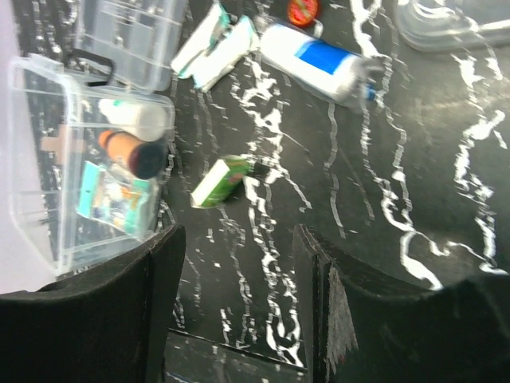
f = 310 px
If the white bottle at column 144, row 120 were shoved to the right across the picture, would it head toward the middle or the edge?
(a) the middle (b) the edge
(a) the middle

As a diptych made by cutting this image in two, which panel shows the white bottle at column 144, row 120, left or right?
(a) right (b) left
(b) left

